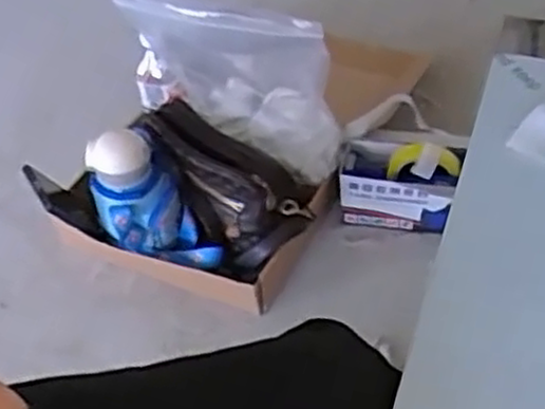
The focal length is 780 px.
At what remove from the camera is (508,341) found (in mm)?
467

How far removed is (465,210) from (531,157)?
0.226 ft

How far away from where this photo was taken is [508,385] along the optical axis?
17.64 inches

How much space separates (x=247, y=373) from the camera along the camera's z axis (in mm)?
479

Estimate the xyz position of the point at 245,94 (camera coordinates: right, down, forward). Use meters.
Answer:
(-0.036, -0.152, 1.093)

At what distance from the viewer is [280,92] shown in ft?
3.58

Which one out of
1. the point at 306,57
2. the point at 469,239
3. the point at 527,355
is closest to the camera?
the point at 527,355

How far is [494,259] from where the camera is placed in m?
0.51

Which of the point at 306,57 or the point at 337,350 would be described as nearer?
the point at 337,350

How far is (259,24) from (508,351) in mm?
565

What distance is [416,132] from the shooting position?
117.2cm

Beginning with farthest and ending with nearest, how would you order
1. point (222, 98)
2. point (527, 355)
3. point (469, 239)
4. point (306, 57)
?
point (222, 98), point (306, 57), point (469, 239), point (527, 355)

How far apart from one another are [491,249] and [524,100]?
149 mm

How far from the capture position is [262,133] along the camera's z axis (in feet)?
3.53

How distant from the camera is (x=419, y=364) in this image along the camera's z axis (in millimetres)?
471

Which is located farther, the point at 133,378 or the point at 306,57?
the point at 306,57

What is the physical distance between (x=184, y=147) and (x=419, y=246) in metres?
0.35

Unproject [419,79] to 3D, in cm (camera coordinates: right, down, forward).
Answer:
(25.4, -21.6, 132.5)

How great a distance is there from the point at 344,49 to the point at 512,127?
2.711 ft

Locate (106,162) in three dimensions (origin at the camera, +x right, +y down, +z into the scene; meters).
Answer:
(-0.200, -0.054, 1.006)

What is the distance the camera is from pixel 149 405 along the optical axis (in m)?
0.48

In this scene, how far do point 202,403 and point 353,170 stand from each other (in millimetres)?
632
